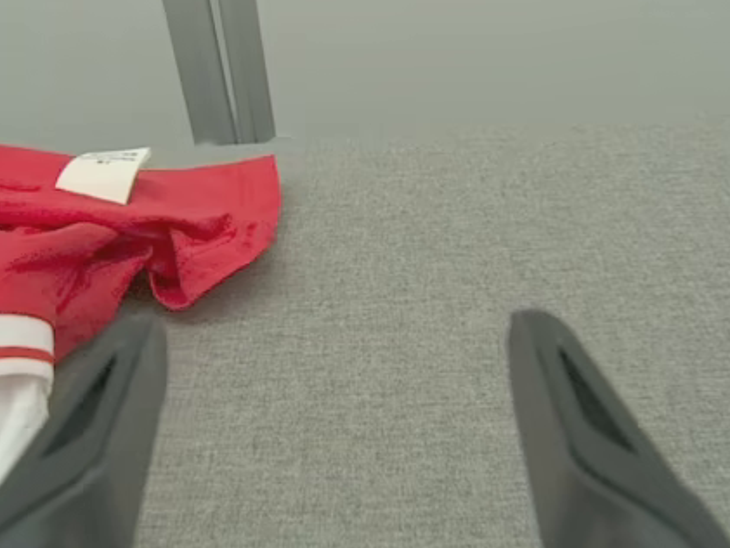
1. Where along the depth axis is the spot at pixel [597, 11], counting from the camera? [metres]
It's about 0.687 metres away.
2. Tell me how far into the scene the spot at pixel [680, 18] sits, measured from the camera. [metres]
0.688 metres from the camera.
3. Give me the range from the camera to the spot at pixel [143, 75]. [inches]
28.5 inches from the camera.
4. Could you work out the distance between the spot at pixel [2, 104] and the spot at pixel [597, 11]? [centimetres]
approx 51.2 centimetres
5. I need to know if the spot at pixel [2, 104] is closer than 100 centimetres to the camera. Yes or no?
Yes.
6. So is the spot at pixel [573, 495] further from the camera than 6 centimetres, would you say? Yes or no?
Yes.
